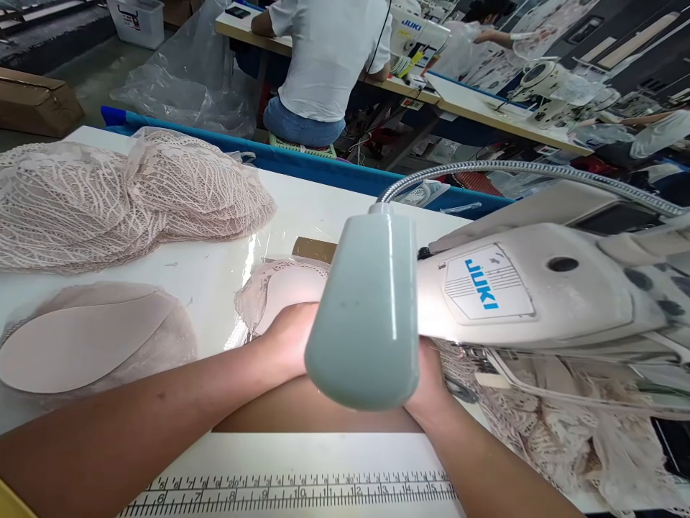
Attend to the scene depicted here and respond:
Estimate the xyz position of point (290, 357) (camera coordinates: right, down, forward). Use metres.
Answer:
(-0.047, 0.111, 0.185)

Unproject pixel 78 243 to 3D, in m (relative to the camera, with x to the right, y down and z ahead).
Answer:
(-0.248, -0.020, 0.148)

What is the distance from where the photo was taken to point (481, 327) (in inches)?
5.86

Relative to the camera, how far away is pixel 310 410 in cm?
20.4

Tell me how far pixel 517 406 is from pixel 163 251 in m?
0.459

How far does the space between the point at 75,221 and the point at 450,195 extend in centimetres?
75.6

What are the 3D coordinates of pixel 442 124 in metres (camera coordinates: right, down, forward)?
(0.516, -1.018, 1.502)

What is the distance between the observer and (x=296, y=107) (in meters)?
0.829

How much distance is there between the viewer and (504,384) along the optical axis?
12.55 inches

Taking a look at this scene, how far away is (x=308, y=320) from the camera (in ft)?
0.687

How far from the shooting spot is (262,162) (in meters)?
0.453

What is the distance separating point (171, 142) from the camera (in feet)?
0.691

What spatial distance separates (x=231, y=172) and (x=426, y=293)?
27.6 cm

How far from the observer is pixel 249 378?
6.28 inches

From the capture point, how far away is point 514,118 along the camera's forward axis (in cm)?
154.4
